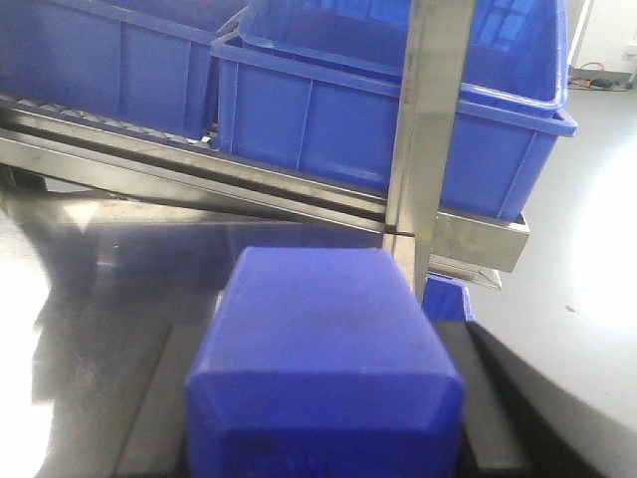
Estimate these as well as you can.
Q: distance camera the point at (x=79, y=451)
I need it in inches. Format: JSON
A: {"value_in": 3}
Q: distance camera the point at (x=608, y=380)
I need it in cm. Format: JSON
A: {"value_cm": 140}
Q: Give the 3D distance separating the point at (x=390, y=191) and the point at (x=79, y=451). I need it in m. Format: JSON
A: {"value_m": 0.56}
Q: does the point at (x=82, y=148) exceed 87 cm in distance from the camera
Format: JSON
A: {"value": false}
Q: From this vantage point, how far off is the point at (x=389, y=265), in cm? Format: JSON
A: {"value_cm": 11}
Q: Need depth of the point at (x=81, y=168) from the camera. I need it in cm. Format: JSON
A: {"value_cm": 68}
